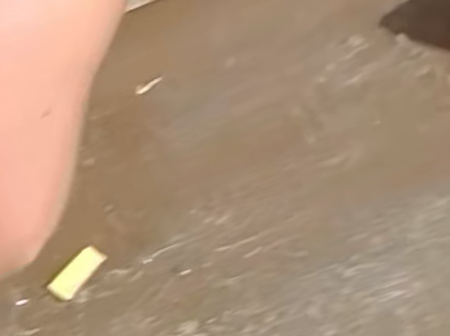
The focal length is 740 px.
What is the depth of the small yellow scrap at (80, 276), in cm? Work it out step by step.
Edge pixels: (97, 248), (55, 297)
Actual span ~ 2.5 cm
Span in pixels = sqrt((97 - 55)**2 + (297 - 248)**2) = 65 px
Distance = focal length * actual span / span in pixels = 740 * 2.5 / 65 = 28.5 cm
